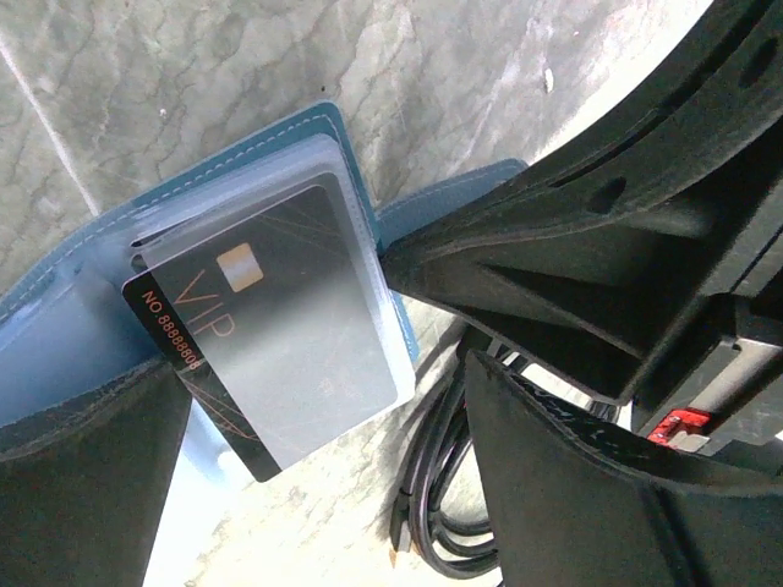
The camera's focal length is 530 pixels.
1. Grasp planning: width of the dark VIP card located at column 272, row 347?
5.6 cm
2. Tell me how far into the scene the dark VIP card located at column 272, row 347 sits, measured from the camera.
14.8 cm
